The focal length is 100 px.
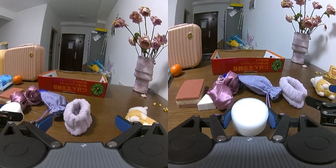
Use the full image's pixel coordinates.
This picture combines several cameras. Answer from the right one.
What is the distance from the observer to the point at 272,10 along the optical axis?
1.166 m

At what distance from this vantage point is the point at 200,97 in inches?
8.41

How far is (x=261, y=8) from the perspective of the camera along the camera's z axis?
1.438 m

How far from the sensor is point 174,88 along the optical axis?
270mm

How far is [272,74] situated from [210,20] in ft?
15.334

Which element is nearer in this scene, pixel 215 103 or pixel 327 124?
pixel 327 124

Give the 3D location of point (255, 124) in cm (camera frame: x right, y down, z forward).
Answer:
(0.5, 4.9, 11.1)

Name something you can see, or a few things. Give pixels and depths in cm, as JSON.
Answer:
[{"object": "pink-topped layered sponge block", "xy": [190, 93], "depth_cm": 20.8}, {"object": "white foam wedge", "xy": [206, 103], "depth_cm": 19.9}, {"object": "white round foam puck", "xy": [249, 116], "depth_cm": 11.7}]

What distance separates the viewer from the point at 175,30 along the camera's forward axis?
302 millimetres

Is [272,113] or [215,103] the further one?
[215,103]

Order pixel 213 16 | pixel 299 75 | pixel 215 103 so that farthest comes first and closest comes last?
pixel 213 16, pixel 299 75, pixel 215 103

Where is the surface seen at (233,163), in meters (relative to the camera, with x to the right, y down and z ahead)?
(-0.009, 0.040, 0.036)

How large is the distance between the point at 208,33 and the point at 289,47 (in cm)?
414.8

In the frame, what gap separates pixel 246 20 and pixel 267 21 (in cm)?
119.0

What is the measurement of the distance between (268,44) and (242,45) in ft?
3.185

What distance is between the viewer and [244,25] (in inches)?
97.05

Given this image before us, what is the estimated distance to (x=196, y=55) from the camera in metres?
0.412

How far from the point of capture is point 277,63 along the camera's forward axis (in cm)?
43.0
